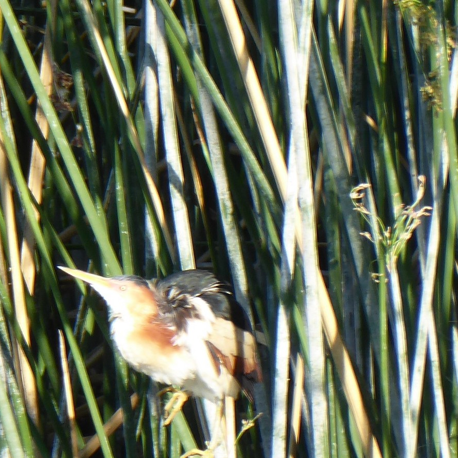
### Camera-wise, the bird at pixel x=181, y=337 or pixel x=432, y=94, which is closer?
pixel x=432, y=94

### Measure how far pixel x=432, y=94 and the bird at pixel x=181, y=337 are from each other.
29.5 centimeters

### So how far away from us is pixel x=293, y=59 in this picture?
71.4 centimeters

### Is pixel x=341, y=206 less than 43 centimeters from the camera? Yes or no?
no

